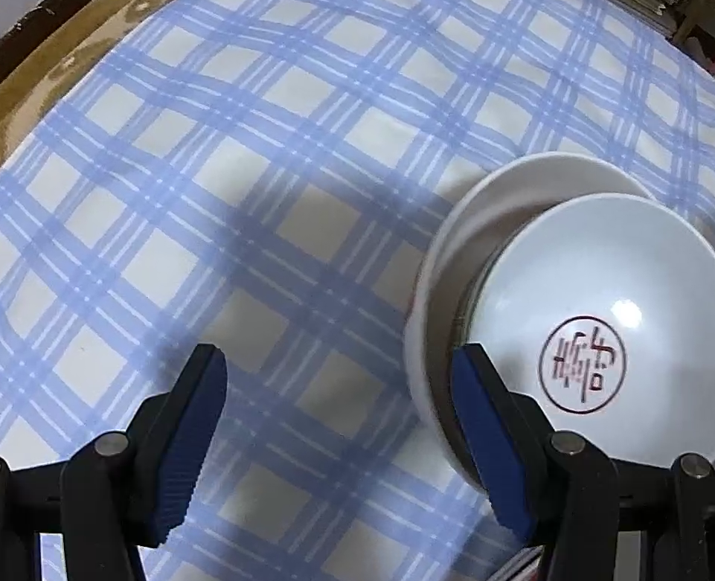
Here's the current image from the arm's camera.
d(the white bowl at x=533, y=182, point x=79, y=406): 214 millimeters
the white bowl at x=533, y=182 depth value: 162 millimeters
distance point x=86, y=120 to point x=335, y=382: 208 millimeters
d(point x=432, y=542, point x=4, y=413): 205 millimeters
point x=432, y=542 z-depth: 176 millimeters
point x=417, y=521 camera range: 178 millimeters
